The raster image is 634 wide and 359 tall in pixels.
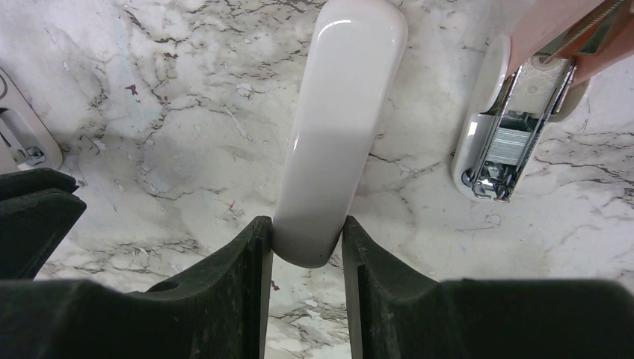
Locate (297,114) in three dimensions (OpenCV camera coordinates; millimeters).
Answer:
(-7, -22, 109)

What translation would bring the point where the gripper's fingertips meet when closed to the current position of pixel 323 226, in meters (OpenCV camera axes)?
(0.007, -0.001, -0.023)

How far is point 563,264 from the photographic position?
0.15m

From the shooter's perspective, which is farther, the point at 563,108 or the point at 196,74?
the point at 196,74

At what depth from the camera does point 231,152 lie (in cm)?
16.7

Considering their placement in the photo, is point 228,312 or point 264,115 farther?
point 264,115

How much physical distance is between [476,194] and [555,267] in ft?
0.23

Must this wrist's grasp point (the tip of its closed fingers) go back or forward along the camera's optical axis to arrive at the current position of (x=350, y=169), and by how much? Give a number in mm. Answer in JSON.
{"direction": "back", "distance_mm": 36}

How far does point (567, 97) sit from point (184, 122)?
0.527 feet

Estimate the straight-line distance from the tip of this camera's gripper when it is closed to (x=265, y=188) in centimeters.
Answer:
3.6

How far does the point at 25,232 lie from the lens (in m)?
0.11

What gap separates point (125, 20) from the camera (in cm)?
14.7

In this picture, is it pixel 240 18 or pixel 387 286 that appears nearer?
pixel 387 286

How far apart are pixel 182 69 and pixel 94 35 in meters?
0.05

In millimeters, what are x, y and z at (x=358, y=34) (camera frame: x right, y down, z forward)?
(11, -42, 93)

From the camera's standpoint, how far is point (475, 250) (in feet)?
0.53

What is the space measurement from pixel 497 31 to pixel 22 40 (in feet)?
0.73

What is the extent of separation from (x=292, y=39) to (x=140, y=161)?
114 millimetres

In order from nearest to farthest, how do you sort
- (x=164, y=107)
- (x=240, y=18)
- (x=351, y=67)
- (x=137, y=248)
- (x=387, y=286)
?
(x=387, y=286) → (x=351, y=67) → (x=240, y=18) → (x=164, y=107) → (x=137, y=248)

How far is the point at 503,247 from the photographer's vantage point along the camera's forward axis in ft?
0.51

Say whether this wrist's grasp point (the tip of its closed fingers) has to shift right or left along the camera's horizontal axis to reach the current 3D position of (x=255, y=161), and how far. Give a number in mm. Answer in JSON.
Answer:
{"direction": "left", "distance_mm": 27}

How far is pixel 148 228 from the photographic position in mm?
209

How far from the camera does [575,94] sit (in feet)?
0.33

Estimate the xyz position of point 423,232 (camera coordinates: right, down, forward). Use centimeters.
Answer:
(5.3, 2.5, 16.3)

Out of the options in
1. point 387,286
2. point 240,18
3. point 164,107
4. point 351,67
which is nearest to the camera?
point 387,286

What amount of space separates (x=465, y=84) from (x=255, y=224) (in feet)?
0.33

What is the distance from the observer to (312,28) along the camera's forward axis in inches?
5.14
